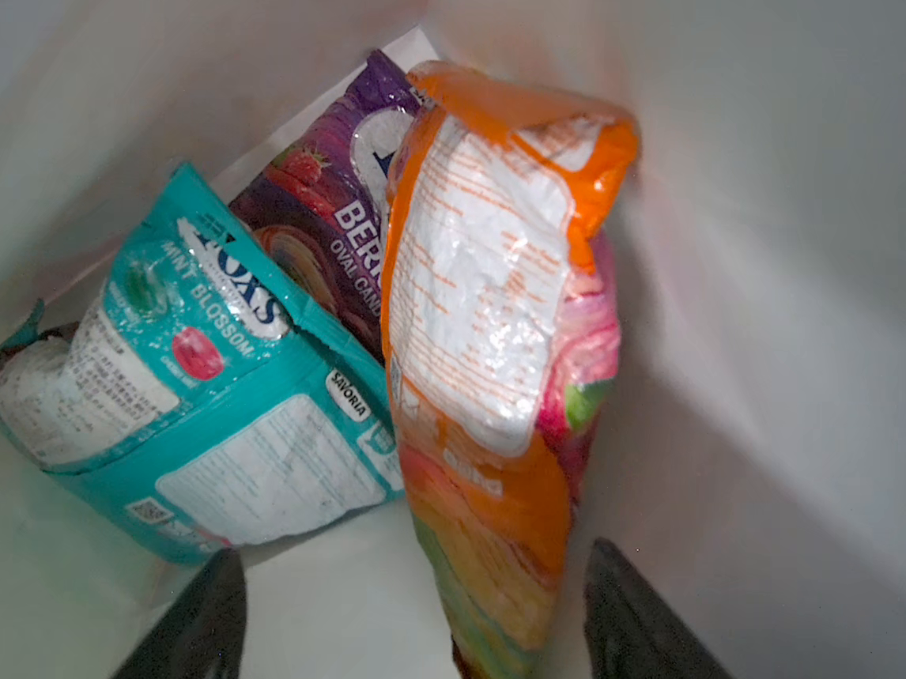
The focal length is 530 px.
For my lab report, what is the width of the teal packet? ~3.8 inches
